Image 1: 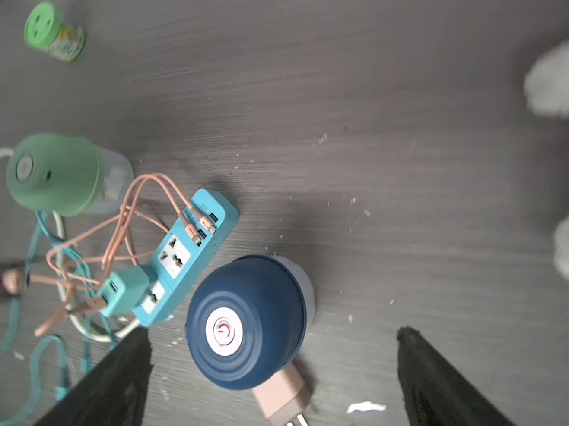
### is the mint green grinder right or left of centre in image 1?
left

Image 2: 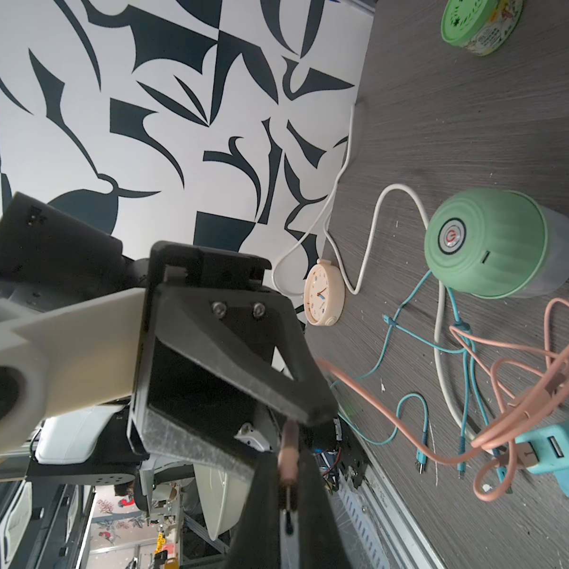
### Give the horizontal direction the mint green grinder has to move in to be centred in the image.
left

